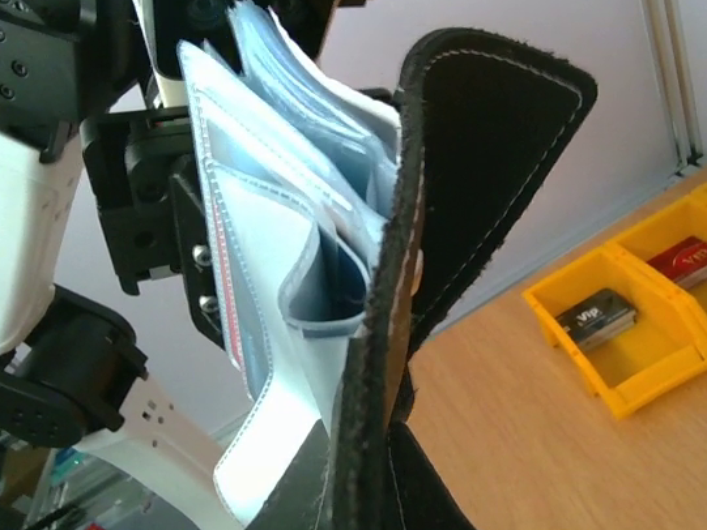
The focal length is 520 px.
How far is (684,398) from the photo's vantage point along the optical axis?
523mm

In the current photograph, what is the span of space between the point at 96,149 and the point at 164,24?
44mm

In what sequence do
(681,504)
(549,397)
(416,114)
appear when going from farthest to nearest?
(549,397), (681,504), (416,114)

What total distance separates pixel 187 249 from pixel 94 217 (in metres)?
0.569

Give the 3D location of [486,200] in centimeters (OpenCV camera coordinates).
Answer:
(2.7, -1.3, 10.5)

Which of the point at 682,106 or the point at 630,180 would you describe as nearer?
the point at 682,106

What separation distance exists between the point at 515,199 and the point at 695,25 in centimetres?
77.0

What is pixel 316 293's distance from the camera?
0.330ft

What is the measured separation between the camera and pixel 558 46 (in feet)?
2.260

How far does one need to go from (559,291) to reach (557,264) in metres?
0.133

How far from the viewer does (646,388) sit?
1.682 feet

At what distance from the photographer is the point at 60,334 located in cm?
37.1

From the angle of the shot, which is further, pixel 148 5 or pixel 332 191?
pixel 148 5

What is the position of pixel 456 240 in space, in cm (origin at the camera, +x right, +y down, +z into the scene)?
(2.2, -0.5, 11.1)

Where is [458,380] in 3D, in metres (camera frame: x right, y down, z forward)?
(0.141, 0.156, 0.691)

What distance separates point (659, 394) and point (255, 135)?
559 mm

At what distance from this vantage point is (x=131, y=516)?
0.807 m

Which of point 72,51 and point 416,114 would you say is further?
point 72,51

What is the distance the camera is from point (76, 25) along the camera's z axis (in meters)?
0.208

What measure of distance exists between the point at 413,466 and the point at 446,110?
0.061 metres

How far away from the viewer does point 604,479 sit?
504mm

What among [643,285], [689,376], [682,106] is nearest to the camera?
[689,376]

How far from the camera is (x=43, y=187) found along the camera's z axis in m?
0.259
